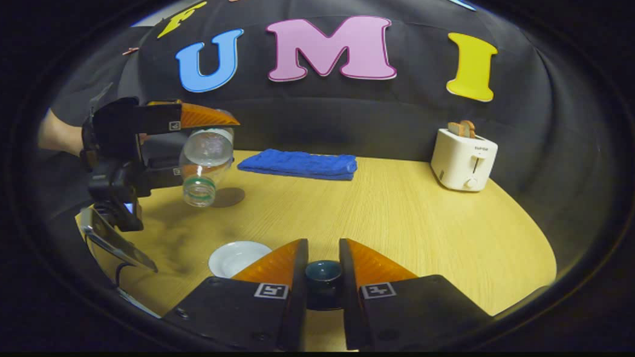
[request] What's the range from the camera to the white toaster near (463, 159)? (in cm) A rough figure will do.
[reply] roughly 36 centimeters
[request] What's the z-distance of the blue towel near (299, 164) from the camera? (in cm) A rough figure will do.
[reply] roughly 56 centimeters
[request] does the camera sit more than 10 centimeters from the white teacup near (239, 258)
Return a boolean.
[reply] true
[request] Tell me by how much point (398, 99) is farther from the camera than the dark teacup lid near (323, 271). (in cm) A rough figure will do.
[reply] roughly 38 centimeters
